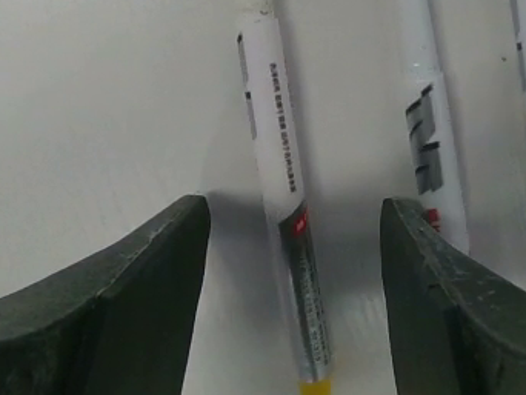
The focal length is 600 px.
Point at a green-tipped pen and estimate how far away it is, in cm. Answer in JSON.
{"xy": [419, 74], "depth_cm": 13.9}
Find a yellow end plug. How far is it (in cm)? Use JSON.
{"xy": [316, 392], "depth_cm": 15.9}
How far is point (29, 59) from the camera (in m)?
0.145
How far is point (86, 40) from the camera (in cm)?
14.3
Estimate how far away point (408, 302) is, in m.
0.098
